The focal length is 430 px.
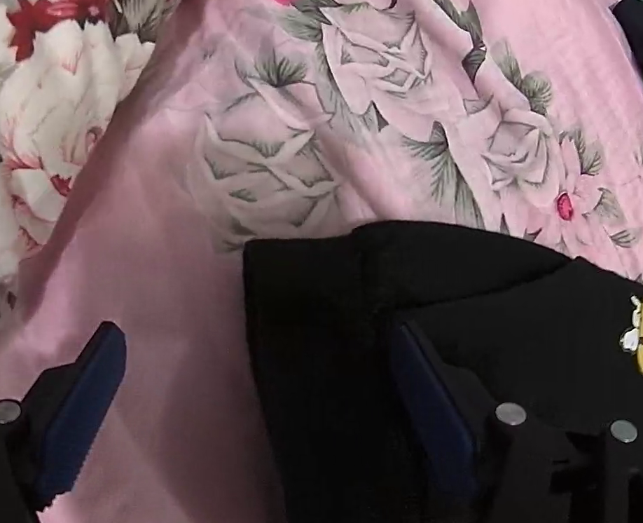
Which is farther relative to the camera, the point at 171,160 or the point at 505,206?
the point at 505,206

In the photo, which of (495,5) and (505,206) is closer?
(505,206)

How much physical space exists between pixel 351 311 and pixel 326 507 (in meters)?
0.063

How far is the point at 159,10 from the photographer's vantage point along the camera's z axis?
4.50 inches

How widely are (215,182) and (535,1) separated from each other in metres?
0.251

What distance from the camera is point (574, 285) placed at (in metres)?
0.169

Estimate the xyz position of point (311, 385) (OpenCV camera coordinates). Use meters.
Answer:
(-0.002, 0.038, 0.129)

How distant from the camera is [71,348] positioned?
117 millimetres

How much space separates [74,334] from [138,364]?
2.3 centimetres

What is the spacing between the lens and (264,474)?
0.405 feet

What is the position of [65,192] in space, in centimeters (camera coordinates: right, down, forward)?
(-7.3, -1.9, 10.7)

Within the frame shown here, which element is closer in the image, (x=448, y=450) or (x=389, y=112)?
(x=448, y=450)

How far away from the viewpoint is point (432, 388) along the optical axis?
3.86 inches

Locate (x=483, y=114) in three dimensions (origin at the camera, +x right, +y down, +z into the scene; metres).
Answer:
(0.082, -0.069, 0.193)

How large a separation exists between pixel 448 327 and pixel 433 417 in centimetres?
5.7

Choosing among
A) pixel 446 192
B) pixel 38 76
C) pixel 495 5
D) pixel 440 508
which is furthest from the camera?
pixel 495 5

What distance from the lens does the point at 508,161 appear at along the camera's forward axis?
7.47 inches

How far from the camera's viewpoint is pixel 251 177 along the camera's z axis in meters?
0.150

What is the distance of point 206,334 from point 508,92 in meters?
0.187

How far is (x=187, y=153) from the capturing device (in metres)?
0.147

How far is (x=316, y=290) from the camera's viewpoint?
14.0cm

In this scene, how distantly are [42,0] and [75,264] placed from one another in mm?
85

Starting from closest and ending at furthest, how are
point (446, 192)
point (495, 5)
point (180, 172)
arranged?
point (180, 172), point (446, 192), point (495, 5)
